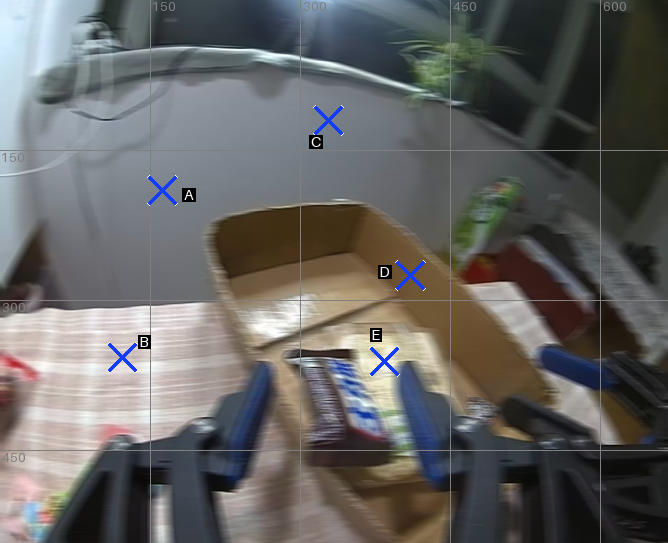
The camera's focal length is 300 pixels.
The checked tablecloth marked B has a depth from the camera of 0.168 m.
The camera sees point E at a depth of 0.174 m.
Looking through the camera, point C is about 0.526 m away.
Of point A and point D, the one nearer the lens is point D.
